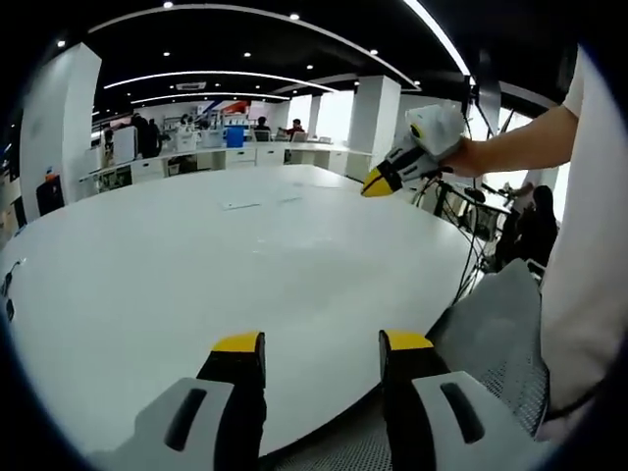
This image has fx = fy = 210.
### I'd like to know which is nearer the camera: pixel (231, 222) or pixel (312, 386).
pixel (312, 386)

### Depth check: is pixel (334, 287) in front of pixel (167, 356) from the camera's point of view?
No.

### Find the depth of pixel (416, 78). Report lengths in centimeters.
325.9

### Range to pixel (444, 263) in centimeters?
45.7

